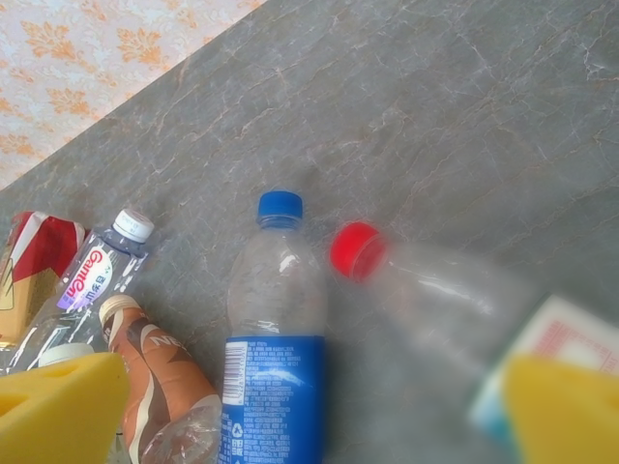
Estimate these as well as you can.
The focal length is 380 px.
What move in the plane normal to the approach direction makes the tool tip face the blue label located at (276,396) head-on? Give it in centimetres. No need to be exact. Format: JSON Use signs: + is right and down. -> {"right_cm": -2, "down_cm": 9}
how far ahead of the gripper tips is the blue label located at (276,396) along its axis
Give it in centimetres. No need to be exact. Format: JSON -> {"estimate_cm": 7}
